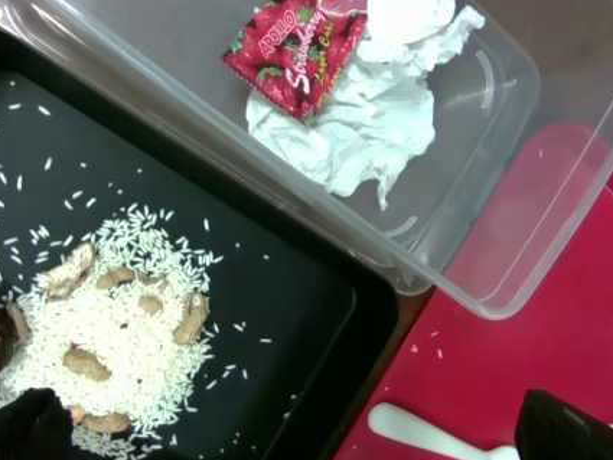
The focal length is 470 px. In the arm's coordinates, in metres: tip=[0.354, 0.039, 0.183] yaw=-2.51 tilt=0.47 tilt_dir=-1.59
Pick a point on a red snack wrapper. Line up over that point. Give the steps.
Red snack wrapper: pixel (296, 52)
Where the gripper would land: (197, 277)
Offset right in the picture ≈ 0.051 m
Offset up in the picture ≈ 0.125 m
Picture right, in the arm's axes = (cos(yaw), sin(yaw)) = (cos(-2.51), sin(-2.51)) = (-0.807, -0.590)
Picture up, in the arm's axes = (-sin(yaw), cos(yaw)) = (0.590, -0.807)
Move = offset right × picture right + offset up × picture up = 0.051 × (-0.807, -0.590) + 0.125 × (0.590, -0.807) = (0.033, -0.131) m
New position = tip + move = (0.354, 0.039) + (0.033, -0.131) = (0.387, -0.092) m
Distance to move = √(0.033² + (-0.131)²) = 0.135 m
Lined up to begin with (within 0.02 m)? 0.135 ≥ 0.02, so no
